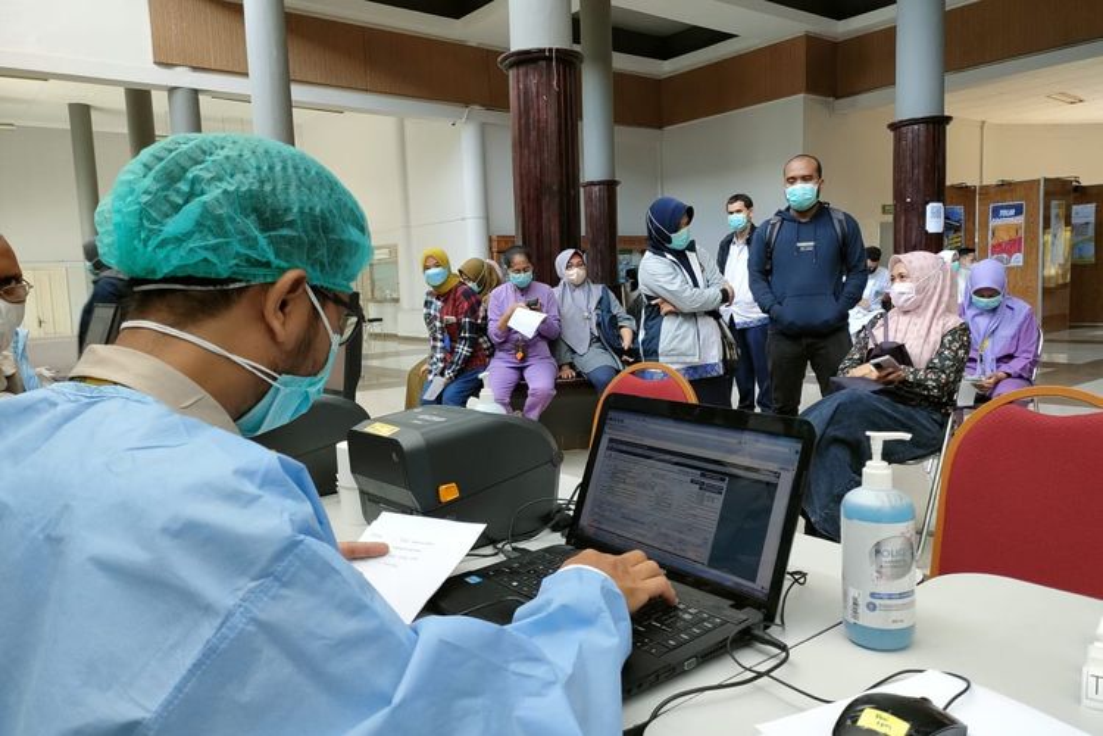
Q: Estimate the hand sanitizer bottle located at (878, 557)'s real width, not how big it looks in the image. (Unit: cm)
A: 6.2 cm or so.
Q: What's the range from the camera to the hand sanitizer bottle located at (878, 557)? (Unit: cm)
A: It's about 85.2 cm away.
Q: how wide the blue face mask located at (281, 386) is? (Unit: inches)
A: The blue face mask located at (281, 386): about 7.4 in.
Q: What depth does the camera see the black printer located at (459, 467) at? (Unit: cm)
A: Its depth is about 117.9 cm.
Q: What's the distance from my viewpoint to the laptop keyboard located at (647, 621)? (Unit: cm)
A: Roughly 89.7 cm from the viewpoint.
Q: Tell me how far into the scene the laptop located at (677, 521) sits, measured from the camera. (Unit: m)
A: It's 0.996 m away.
